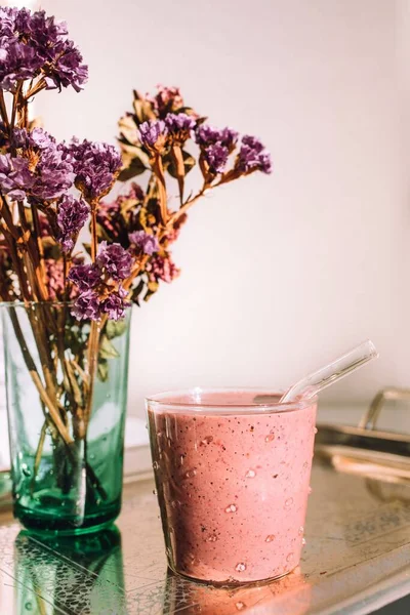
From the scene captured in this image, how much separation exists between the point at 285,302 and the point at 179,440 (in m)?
1.00

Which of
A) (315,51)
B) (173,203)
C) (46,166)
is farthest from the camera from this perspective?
(315,51)

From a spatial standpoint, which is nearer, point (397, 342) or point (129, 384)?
point (129, 384)

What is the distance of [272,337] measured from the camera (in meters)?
1.43

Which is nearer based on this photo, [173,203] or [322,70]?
[173,203]

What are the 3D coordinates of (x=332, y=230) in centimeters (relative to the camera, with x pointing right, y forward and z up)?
(28, 151, 17)

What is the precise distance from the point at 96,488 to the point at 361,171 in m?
1.14

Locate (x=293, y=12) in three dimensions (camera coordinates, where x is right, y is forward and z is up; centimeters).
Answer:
(18, 139, 60)

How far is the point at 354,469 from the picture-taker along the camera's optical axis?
83cm

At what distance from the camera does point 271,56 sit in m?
1.35

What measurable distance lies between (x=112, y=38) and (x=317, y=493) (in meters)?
0.79

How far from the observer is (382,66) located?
5.15 feet

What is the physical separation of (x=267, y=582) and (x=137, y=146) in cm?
41

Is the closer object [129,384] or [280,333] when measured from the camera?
[129,384]

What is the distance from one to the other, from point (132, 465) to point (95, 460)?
0.25 meters

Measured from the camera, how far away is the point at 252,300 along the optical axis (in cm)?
139

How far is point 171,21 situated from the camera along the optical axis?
1194 mm

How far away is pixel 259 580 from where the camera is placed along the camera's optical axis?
48 cm

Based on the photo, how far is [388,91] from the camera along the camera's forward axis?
158cm

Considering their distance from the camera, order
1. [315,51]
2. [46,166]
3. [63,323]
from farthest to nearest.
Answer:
[315,51] → [63,323] → [46,166]

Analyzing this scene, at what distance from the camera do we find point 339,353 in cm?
158

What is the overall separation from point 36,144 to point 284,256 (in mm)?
999

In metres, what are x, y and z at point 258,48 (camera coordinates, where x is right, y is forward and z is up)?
(0.10, 1.33, 0.50)
